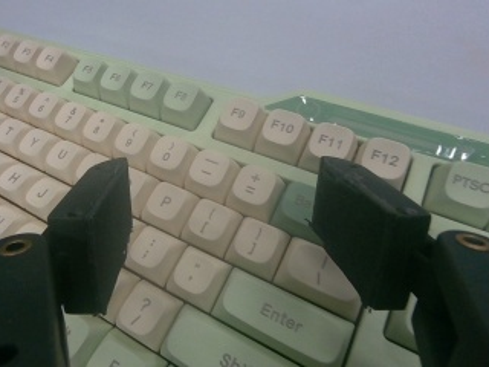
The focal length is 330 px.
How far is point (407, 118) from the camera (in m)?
0.132
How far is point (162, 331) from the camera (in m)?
0.104
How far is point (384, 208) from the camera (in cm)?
6.9
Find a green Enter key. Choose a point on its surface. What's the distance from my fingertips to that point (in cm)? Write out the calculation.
Where the fingertips would meet: at (225, 202), depth ~ 11.2 cm
Green Enter key: at (281, 312), depth ~ 10.1 cm
Forward = object depth - fingertip depth = 10.1 - 11.2 = -1.1 cm
Right of the fingertips ~ 1.6 cm
Down from the fingertips ~ 3.3 cm
Distance = sqrt(forward**2 + right**2 + down**2) = sqrt((-1.1)**2 + 1.6**2 + 3.3**2) = 3.8 cm
